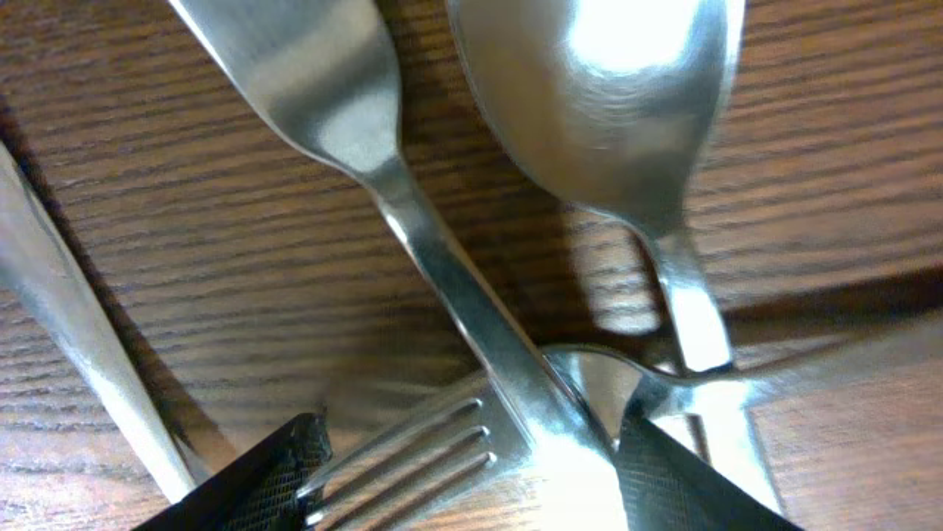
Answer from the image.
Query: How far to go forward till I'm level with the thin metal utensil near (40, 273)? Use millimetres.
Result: 7mm ahead.
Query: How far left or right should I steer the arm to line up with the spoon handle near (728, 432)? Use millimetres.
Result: Close to 56mm to the right.
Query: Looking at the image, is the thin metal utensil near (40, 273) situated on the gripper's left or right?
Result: Left.
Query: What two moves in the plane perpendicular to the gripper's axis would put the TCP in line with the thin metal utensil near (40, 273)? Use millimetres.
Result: The gripper should go 79mm to the left and 33mm up.
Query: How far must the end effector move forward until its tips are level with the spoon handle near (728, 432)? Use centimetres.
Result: The spoon handle near (728, 432) is 0.6cm ahead.
